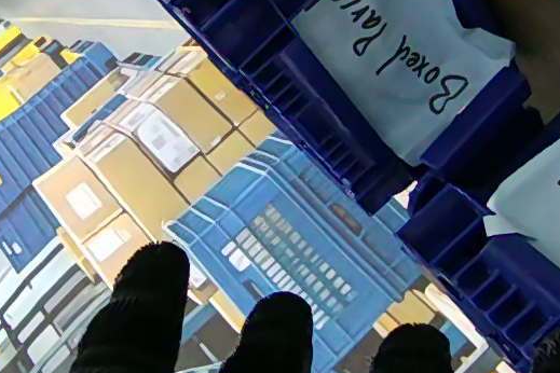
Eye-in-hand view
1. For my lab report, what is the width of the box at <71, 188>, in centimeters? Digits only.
5.7
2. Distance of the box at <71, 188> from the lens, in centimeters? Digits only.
61.0
